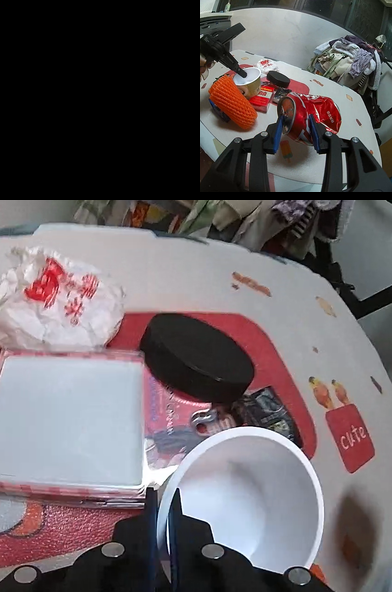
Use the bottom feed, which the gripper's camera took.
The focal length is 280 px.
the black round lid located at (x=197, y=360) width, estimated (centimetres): 8.5
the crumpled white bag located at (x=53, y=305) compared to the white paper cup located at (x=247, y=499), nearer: white paper cup
